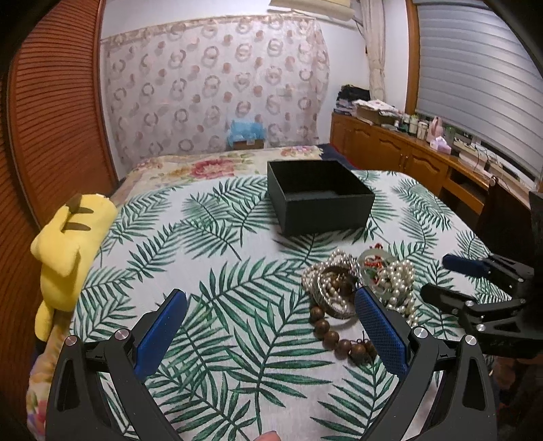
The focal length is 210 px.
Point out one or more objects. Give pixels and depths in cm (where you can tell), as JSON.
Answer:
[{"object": "brown wooden bead bracelet", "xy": [330, 339]}, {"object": "wooden wardrobe", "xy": [51, 118]}, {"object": "yellow plush toy", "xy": [68, 247]}, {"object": "wooden counter", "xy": [424, 159], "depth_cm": 108.1}, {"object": "open black box", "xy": [319, 196]}]

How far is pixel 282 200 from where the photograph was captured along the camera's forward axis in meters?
0.249

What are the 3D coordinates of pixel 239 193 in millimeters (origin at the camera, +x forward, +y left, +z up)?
(358, 56, 65)

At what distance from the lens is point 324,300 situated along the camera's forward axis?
0.570 feet

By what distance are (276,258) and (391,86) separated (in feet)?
7.526

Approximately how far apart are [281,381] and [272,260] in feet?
0.450

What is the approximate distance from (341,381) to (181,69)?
2.248 meters

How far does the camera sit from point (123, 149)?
1654 mm

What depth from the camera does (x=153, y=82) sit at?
1361mm

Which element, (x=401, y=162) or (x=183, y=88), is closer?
(x=401, y=162)

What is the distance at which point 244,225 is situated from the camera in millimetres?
289

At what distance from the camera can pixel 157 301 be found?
0.190 metres

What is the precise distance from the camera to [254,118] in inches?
75.07

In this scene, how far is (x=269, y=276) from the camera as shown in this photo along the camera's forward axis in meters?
0.222

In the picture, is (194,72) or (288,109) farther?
(288,109)

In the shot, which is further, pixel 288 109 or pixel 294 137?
pixel 294 137

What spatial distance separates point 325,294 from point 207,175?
3.474 ft

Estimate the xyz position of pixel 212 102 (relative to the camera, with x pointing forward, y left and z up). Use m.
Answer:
(1.691, 0.565, 1.249)
